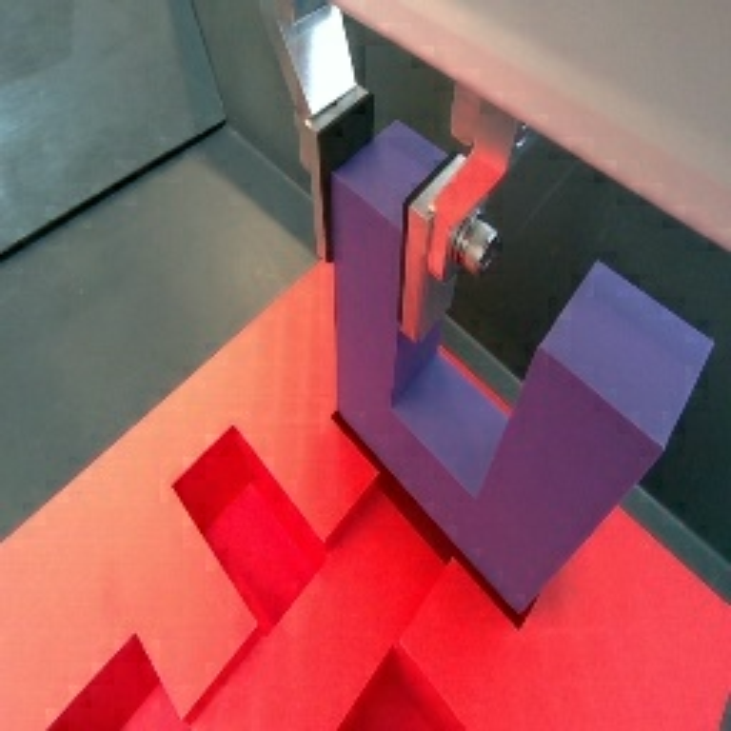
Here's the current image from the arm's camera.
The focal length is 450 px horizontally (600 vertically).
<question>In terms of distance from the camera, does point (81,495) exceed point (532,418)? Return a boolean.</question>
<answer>True</answer>
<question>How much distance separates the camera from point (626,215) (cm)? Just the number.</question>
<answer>22.6</answer>
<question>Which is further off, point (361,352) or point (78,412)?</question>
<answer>point (78,412)</answer>
